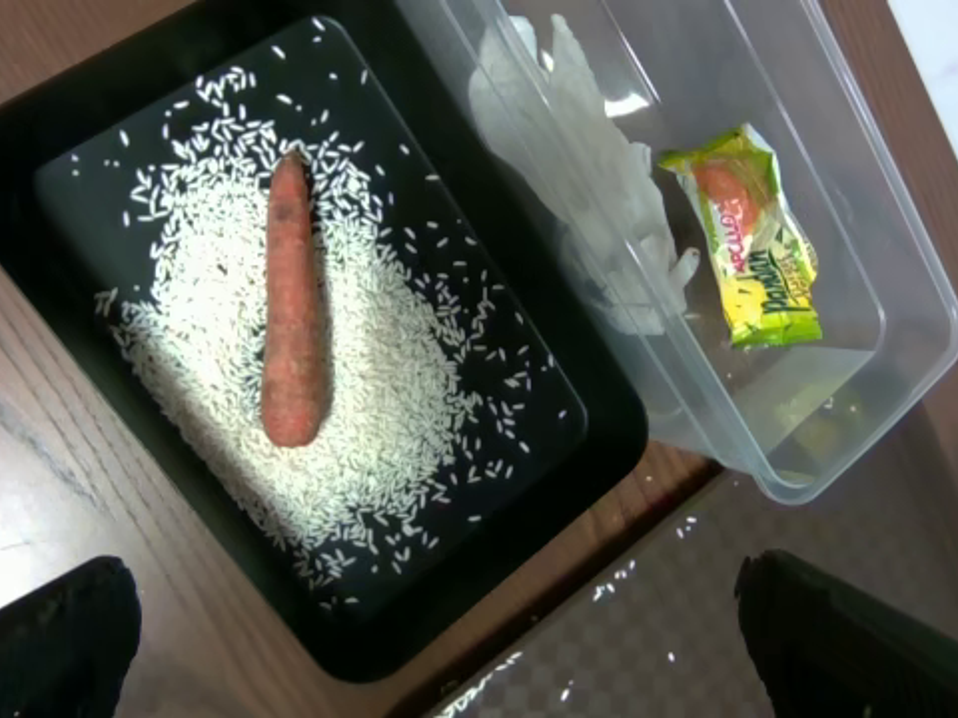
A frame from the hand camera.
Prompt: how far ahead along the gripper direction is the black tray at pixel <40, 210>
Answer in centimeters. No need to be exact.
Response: about 20cm

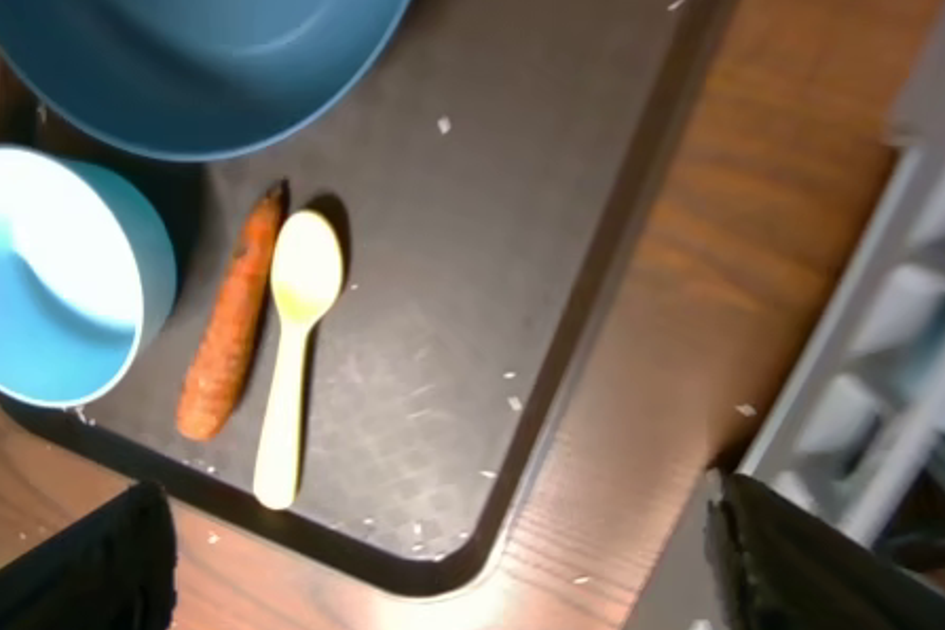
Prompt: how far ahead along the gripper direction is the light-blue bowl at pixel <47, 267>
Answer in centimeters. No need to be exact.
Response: about 26cm

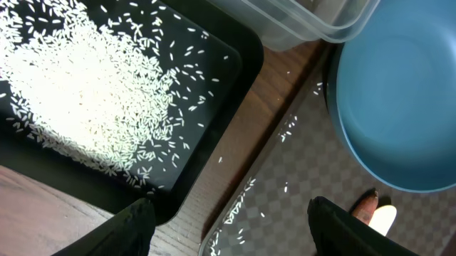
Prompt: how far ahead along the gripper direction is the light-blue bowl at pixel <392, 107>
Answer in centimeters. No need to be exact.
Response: about 17cm

